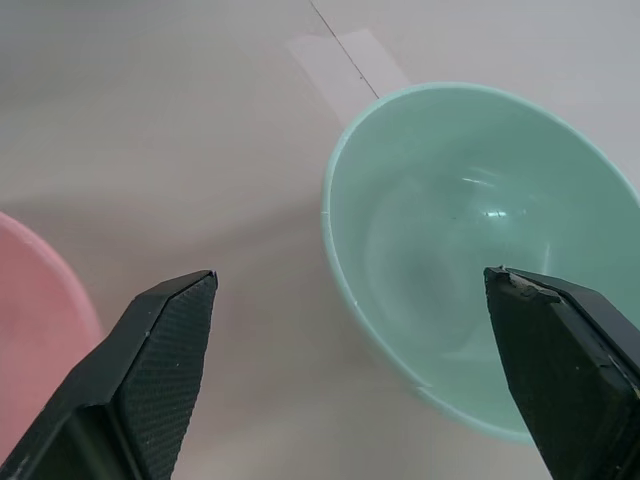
How far off is the green bowl at pixel (470,251) from whoever took this picture? Round it. Answer: Roughly 19 cm from the viewpoint.
Please estimate how far pixel (593,305) lies from the green bowl at pixel (470,251). Round it. Answer: Roughly 12 cm.
depth of pixel (126,206) relative to pixel (593,305), how much more
Round it. Answer: Around 11 cm deeper.
Quick one: depth of pixel (18,366)? Round it. Answer: I'd say 14 cm.
In three-dimensional space, how far apart are pixel (342,53) and pixel (126,206)? Round it. Answer: About 16 cm apart.
Pixel (519,257) is how far from the camera? Round it. Answer: 19 cm, roughly.
